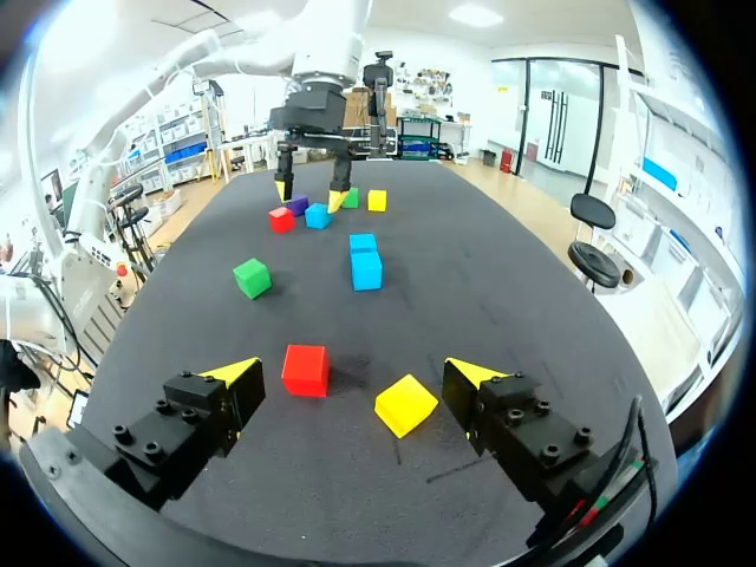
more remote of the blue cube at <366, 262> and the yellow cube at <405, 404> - the blue cube
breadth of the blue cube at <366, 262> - 32 millimeters
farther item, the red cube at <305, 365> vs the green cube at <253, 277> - the green cube
